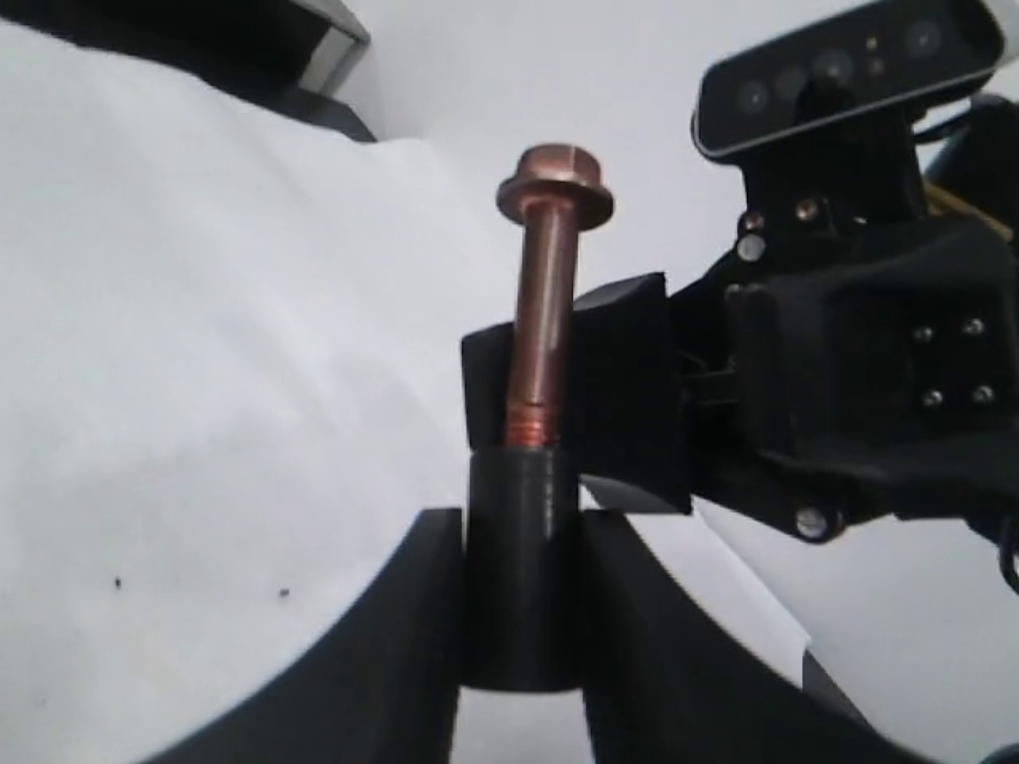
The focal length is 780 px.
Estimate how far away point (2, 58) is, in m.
0.416
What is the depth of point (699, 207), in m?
0.703
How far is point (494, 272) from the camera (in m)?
0.722
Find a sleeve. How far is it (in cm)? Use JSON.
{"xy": [518, 611], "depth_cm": 9.9}
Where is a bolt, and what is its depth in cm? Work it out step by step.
Position in the image: (545, 304)
Edge pixels: (553, 145), (562, 391)
Size in pixels = sqrt((562 - 553)^2 + (391 - 145)^2) = 246 px
Actual size: about 3.6 cm
Depth = focal length * actual size / size in pixels = 780 * 3.6 / 246 = 11.4 cm
